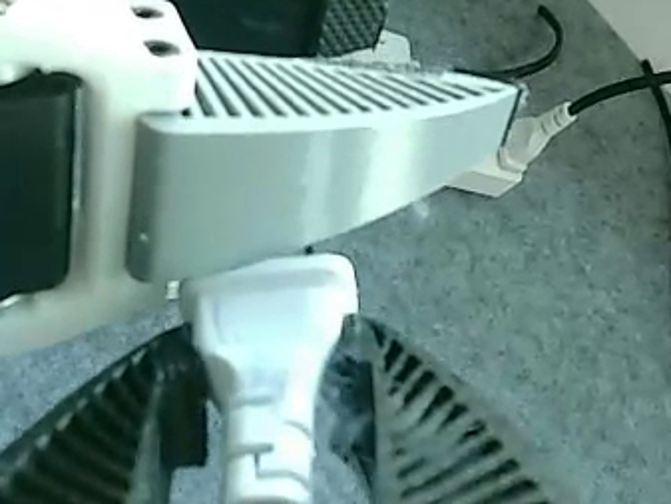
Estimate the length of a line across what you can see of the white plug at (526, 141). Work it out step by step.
Actual span ≈ 5.5 cm
Edges: (475, 191), (566, 104)
Span in the image = √((566 - 475)² + (191 - 104)²) = 126 px
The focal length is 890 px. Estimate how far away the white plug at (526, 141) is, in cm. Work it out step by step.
Depth = focal length · actual span / span in the image = 890 · 5.5 / 126 = 38.8 cm
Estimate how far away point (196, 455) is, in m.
0.11
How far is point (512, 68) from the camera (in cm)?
46.3
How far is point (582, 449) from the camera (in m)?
0.38
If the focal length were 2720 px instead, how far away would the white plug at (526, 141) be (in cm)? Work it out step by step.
Depth = focal length · actual span / span in the image = 2720 · 5.5 / 126 = 118.7 cm
